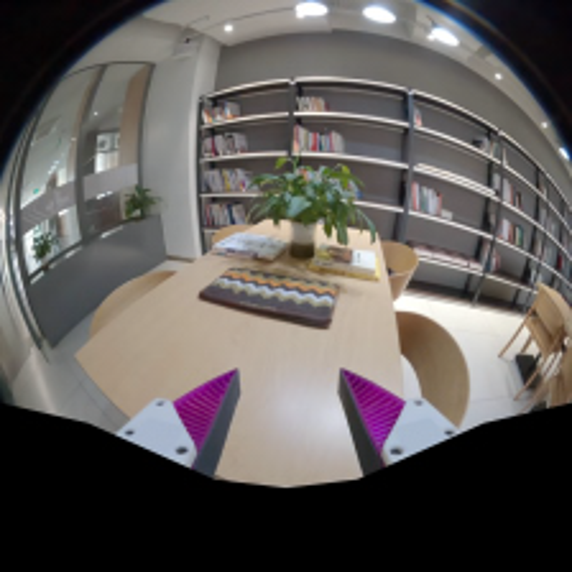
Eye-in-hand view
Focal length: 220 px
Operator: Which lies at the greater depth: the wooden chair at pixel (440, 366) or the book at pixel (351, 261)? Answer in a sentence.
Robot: Checking the wooden chair at pixel (440, 366) against the book at pixel (351, 261), the farther from the camera turns out to be the book.
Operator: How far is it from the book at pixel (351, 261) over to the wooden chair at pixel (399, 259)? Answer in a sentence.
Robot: The distance from the book at pixel (351, 261) to the wooden chair at pixel (399, 259) is 57.2 cm.
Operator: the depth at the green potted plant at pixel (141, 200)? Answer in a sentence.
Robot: The distance from the camera to the green potted plant at pixel (141, 200) is 211.7 cm.
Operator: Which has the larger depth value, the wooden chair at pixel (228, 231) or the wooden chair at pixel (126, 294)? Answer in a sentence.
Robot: Depth comparison of the wooden chair at pixel (228, 231) and the wooden chair at pixel (126, 294): the farther is the wooden chair at pixel (228, 231).
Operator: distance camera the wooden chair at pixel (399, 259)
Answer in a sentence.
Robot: The camera sees the wooden chair at pixel (399, 259) at a depth of 110.0 cm.
